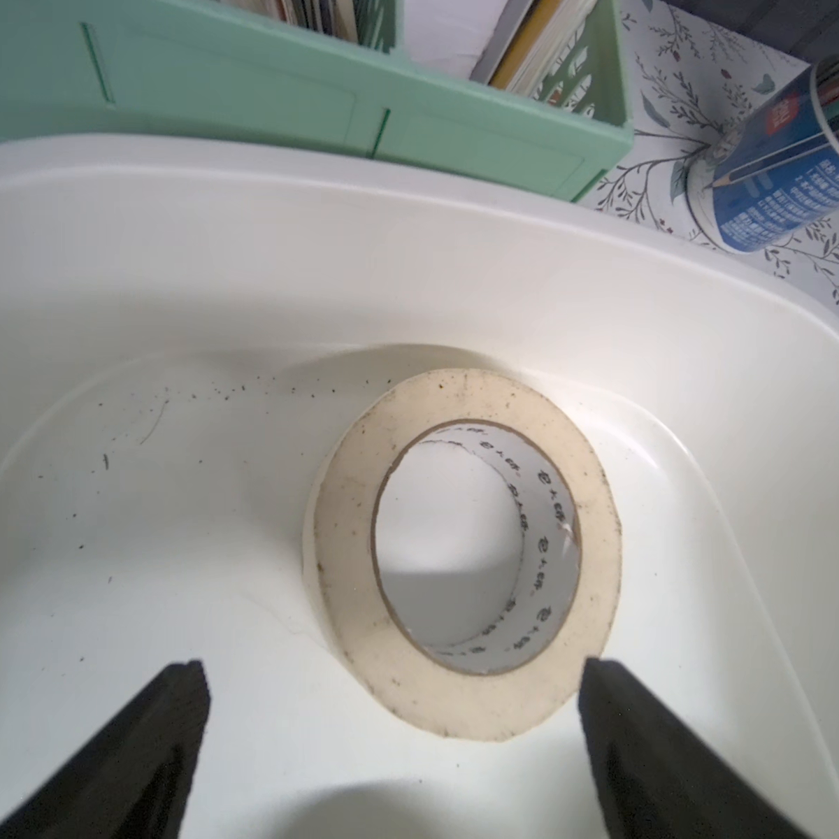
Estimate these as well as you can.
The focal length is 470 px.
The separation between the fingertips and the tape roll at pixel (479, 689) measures 7.2 centimeters.
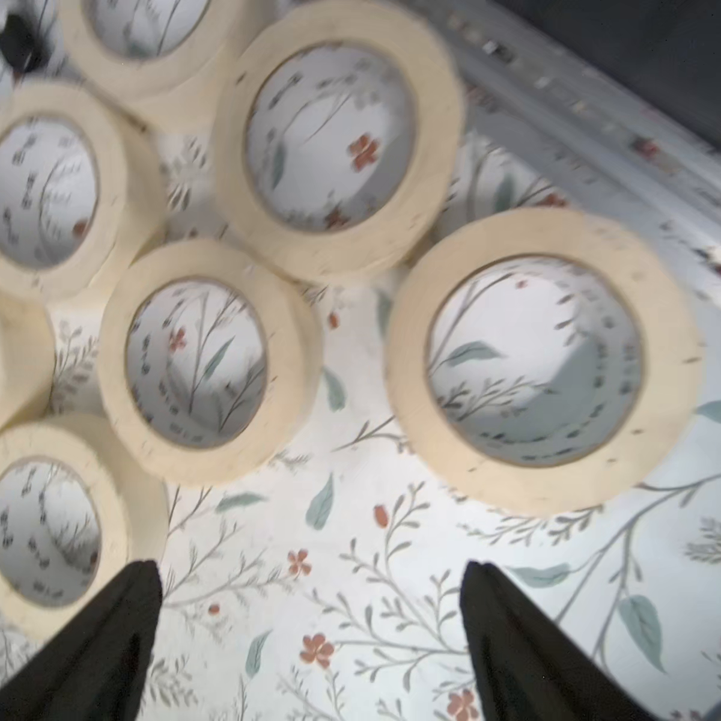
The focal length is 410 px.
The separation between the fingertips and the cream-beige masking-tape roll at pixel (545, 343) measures 16.1 centimeters.
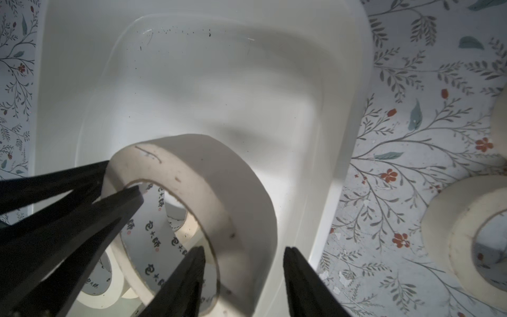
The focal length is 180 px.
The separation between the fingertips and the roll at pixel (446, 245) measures 25.8 centimeters.
